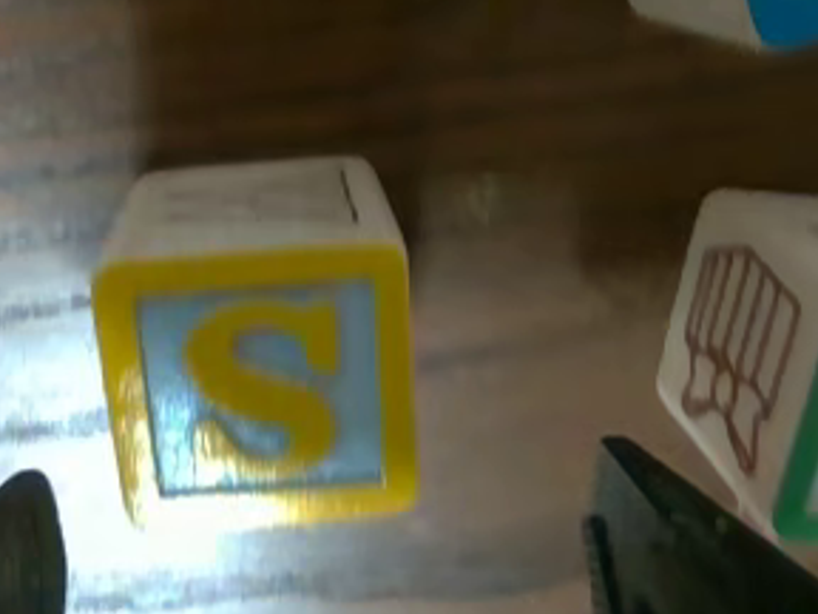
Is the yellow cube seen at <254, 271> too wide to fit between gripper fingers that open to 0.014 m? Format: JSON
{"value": true}
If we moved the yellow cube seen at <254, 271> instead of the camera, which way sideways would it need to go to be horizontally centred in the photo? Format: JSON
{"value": "right"}
